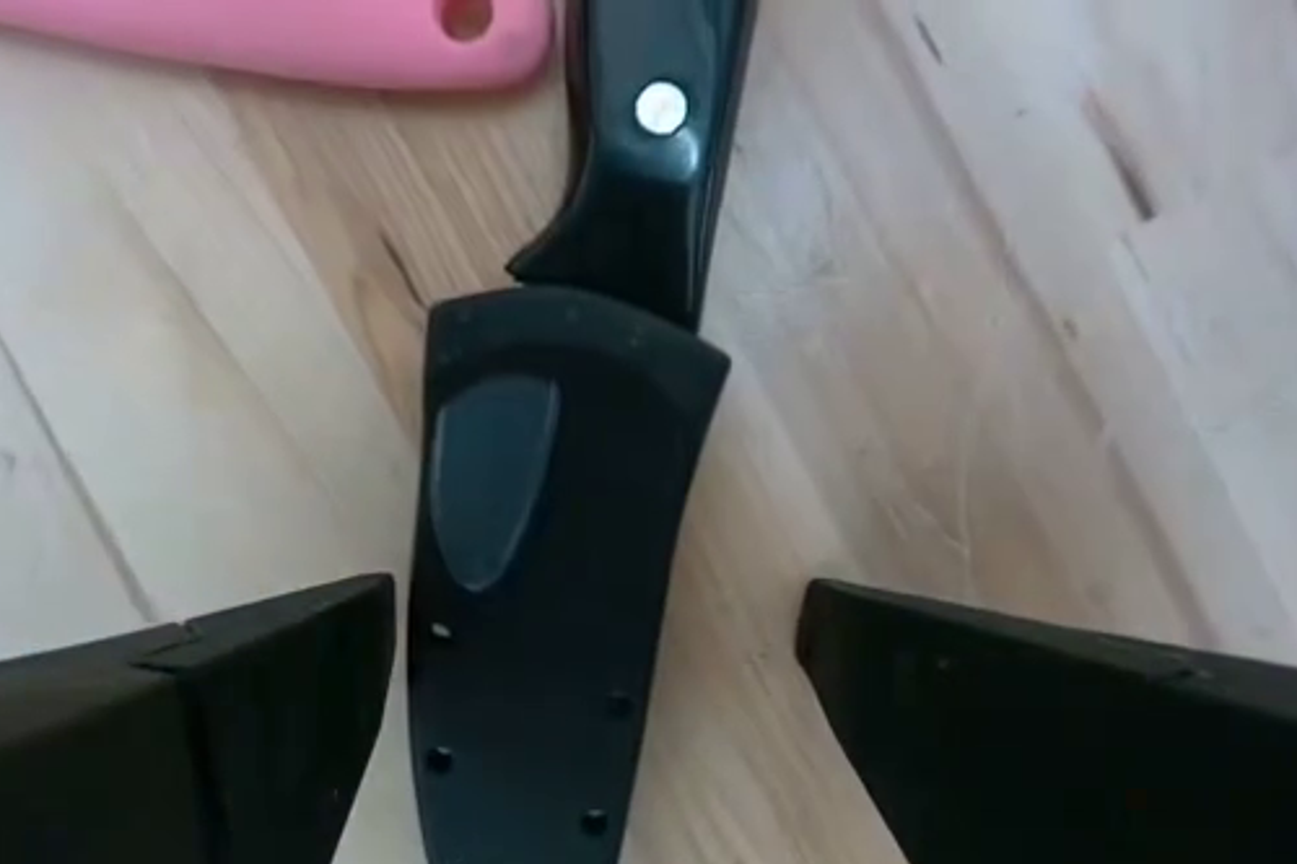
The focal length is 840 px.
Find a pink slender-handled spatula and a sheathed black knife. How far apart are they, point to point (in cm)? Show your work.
Pink slender-handled spatula: pixel (359, 42), depth ≈ 9.6 cm
Sheathed black knife: pixel (571, 372), depth ≈ 9.3 cm
Offset in the image plane ≈ 4.5 cm
Depth offset = 9.6 - 9.3 = 0.3 cm
Distance = sqrt(offset in the image plane^2 + depth offset^2) = sqrt(4.5^2 + 0.3^2) = 4.5 cm
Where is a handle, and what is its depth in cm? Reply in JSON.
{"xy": [623, 245], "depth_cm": 9.4}
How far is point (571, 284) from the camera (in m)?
0.10
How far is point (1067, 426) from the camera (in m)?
0.10
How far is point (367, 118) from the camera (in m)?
0.10
